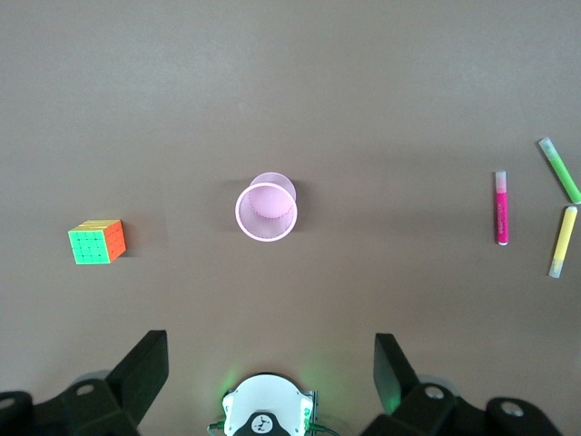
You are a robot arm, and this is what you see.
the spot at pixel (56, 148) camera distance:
59.2 centimeters.
